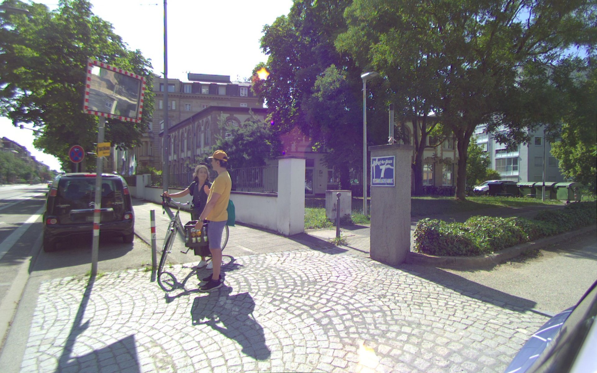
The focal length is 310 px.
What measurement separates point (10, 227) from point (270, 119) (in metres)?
16.0

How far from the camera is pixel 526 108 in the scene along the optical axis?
9.47 m

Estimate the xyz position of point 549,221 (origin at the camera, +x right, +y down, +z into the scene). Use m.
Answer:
(6.66, 0.96, 8.05)

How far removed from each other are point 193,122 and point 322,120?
20839 mm

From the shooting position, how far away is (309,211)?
11.5 metres

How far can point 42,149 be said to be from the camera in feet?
171

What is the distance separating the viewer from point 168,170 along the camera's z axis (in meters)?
40.7

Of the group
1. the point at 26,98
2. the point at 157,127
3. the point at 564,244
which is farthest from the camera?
the point at 157,127

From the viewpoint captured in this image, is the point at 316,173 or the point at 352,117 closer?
the point at 352,117

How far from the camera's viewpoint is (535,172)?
49.3 metres

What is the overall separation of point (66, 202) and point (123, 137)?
70.1ft

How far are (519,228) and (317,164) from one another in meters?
21.3

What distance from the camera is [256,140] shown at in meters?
23.9

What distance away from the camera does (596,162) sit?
33553 mm

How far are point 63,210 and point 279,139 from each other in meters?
17.5

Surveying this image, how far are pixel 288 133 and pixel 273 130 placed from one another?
1.28 metres

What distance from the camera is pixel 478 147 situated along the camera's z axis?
4774 centimetres

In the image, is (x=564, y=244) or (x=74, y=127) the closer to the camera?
(x=564, y=244)

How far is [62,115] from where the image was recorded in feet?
32.3

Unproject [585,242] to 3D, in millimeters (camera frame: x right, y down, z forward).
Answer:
(6510, 1294, 6903)

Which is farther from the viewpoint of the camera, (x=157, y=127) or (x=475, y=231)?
(x=157, y=127)

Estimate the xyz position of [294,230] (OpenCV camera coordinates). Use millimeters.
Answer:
(13, 1126, 7646)

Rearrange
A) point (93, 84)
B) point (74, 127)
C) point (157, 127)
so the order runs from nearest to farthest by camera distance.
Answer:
point (93, 84), point (74, 127), point (157, 127)
